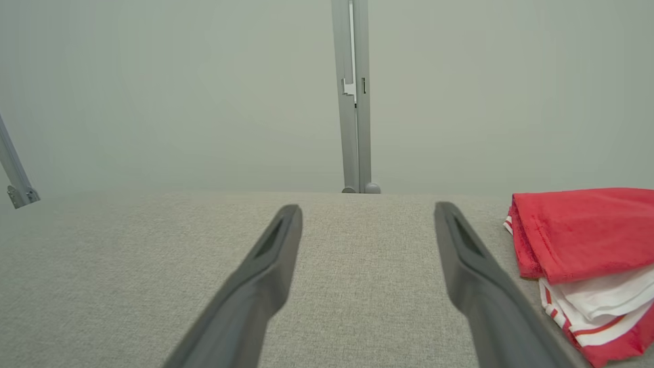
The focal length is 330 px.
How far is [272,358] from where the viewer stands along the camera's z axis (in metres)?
0.255

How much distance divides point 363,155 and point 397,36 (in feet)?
0.926

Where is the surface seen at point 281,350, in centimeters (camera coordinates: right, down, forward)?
(-3.5, 12.9, 26.0)

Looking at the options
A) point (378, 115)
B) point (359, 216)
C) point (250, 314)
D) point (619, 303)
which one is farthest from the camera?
point (378, 115)

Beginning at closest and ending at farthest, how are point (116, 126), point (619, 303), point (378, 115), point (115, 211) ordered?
point (619, 303)
point (115, 211)
point (378, 115)
point (116, 126)

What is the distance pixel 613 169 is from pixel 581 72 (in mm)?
246

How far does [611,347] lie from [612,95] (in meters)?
0.676

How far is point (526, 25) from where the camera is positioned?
650 millimetres

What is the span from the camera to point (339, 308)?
29.2 centimetres

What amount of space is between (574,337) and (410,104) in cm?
60.8

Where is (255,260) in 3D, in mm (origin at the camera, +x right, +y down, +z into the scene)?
(-18, 19, 85)

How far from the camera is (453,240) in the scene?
0.087m

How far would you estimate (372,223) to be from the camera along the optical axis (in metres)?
0.417

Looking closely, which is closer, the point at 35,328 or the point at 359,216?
the point at 35,328

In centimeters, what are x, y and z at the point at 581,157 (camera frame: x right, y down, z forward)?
(58.6, -6.2, 71.8)

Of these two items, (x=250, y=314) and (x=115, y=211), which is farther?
(x=115, y=211)

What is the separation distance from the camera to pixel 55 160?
1.017 m

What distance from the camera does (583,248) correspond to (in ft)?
0.890

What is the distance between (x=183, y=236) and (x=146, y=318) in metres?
0.135

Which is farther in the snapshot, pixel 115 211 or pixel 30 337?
pixel 115 211

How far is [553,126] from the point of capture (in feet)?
2.321

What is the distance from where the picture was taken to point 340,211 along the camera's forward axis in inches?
17.96

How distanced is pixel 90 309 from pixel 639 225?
0.499 meters
